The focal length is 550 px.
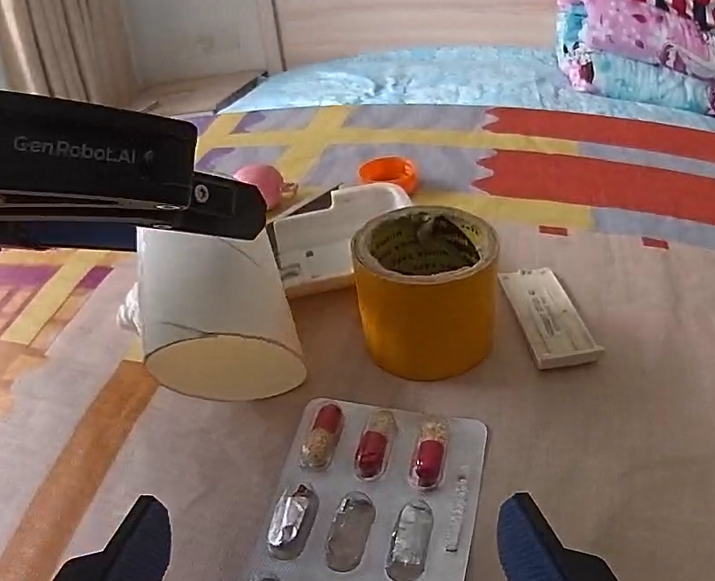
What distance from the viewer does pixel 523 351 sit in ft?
0.607

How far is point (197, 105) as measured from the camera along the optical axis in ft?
5.592

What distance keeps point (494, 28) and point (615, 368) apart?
1.788 m

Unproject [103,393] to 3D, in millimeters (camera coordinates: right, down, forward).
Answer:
(-98, 37, 191)

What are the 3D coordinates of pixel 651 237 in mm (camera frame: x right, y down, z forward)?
(140, -30, 233)

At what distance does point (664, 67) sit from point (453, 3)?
750mm

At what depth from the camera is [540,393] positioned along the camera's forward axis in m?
0.169

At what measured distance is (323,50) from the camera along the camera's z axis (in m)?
1.848

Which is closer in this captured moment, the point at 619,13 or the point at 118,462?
the point at 118,462

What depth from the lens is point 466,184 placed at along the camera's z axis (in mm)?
285

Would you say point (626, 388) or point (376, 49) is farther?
point (376, 49)

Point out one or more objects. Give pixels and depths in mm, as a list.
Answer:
- pill sheet (362, 555): 132 mm
- tube (216, 317): 153 mm

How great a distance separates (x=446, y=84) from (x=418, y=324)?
1376 mm

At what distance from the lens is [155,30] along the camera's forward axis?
1.936 metres

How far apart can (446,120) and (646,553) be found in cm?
30.6

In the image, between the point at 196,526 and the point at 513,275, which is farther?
the point at 513,275

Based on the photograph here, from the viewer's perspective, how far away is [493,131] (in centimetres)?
34.1

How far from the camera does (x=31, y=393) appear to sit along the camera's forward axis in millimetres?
197
